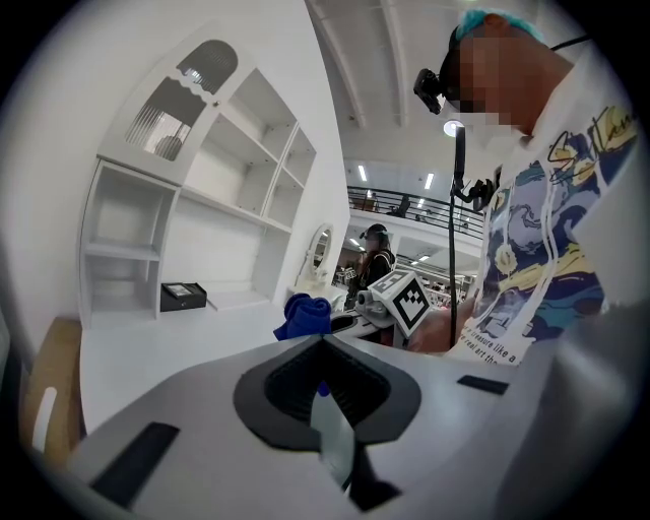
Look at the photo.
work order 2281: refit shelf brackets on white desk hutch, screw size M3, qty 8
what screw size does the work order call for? the work order calls for M3 screws.
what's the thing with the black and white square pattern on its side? a white cube with a printed marker
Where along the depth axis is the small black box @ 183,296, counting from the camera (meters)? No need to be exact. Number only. 0.5
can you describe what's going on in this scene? a person in a colorful printed shirt stands to the right of a white desk with a shelving unit, with some head-mounted gear on. there's a bundled blue item and a black box around the desk, and a cube with a black and white marker pattern near the person's hand. behind them is a big bright indoor space with another person and an upper level with a railing.
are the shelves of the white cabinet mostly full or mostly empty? mostly empty
